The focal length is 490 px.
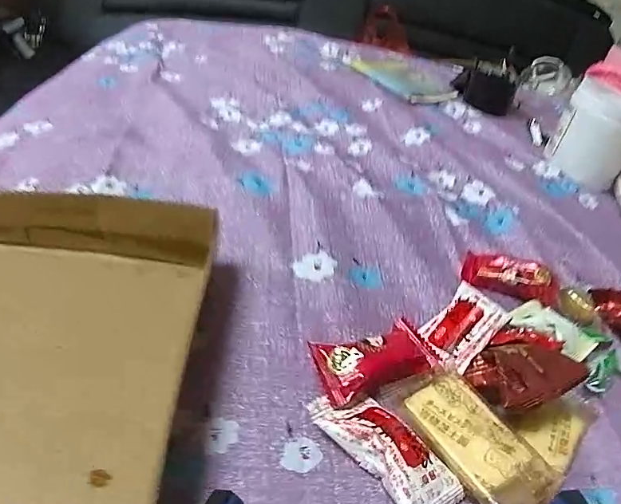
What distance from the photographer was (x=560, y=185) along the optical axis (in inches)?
17.73

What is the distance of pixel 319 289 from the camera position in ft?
0.937

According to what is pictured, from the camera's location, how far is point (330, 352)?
23.4 centimetres

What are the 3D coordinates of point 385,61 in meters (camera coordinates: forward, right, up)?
(0.615, 0.088, 0.258)

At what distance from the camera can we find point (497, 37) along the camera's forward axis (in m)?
1.355

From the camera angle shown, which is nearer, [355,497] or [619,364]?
[355,497]

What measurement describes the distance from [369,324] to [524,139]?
37.5 centimetres

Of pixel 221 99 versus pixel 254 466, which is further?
pixel 221 99

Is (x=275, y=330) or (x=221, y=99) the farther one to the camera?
(x=221, y=99)

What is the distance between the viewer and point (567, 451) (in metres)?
0.211

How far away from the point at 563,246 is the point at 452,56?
1182 millimetres

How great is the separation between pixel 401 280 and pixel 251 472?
0.155 m

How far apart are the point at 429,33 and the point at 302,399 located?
138.8 centimetres

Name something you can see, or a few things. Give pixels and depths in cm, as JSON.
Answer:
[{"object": "gold packet", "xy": [480, 443], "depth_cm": 20.2}, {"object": "empty cardboard tray", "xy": [81, 212], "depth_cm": 26.7}]

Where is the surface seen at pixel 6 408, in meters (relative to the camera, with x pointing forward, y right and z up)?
(0.196, -0.150, -0.063)

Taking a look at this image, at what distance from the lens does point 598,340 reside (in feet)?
0.919

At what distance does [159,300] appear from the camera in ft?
0.855

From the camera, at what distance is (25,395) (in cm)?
20.3
